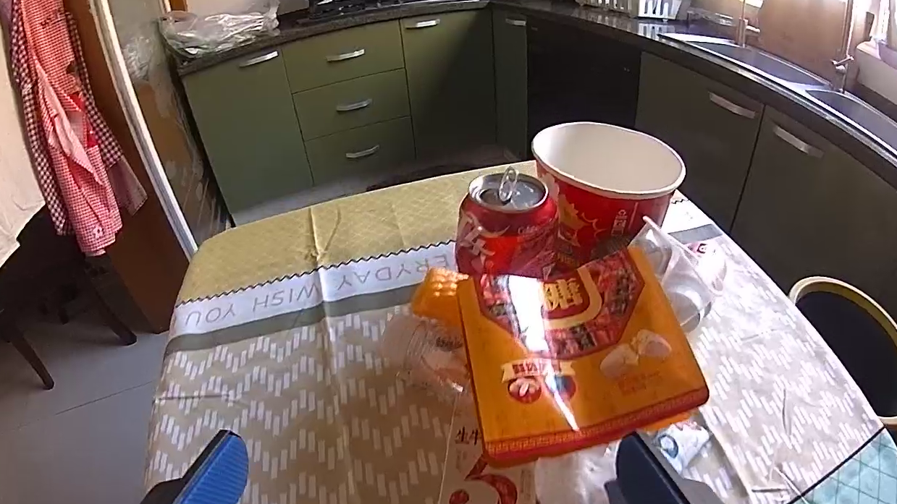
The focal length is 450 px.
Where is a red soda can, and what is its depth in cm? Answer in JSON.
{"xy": [509, 221], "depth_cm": 27.5}
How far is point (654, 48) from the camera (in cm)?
86.5
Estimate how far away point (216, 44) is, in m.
1.300
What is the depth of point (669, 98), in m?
0.902
